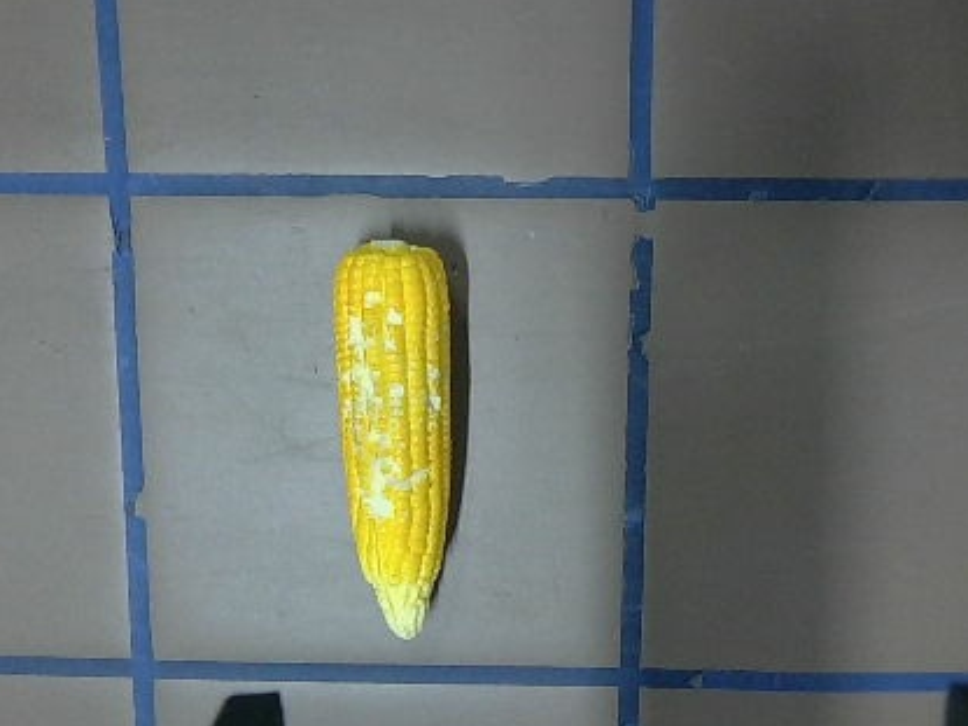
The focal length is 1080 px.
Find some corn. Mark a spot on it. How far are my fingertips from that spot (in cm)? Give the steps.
Where the fingertips would meet: pixel (605, 713), depth ~ 16.0 cm
Corn: pixel (388, 281), depth ~ 46.6 cm
Ahead = object depth - fingertip depth = 46.6 - 16.0 = 30.6 cm
Right of the fingertips ~ -7.1 cm
Down from the fingertips ~ -7.5 cm
Distance = sqrt(ahead**2 + right**2 + down**2) = sqrt(30.6**2 + (-7.1)**2 + (-7.5)**2) = 32.3 cm
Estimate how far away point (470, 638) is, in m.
0.532
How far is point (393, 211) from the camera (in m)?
0.497
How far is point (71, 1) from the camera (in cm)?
48.3
